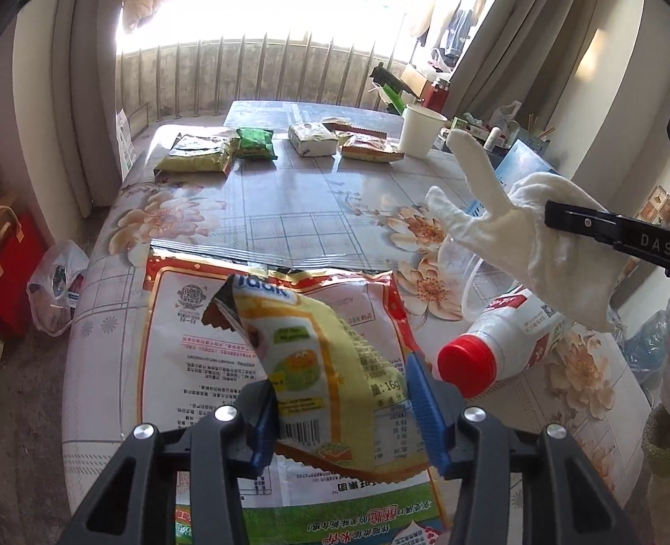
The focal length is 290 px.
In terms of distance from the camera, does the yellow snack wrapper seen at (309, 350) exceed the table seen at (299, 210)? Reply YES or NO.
NO.
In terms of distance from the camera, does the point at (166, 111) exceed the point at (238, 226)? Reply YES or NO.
YES.
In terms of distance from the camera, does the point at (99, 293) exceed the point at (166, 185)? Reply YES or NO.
NO.
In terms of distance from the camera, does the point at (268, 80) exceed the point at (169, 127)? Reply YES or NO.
YES.
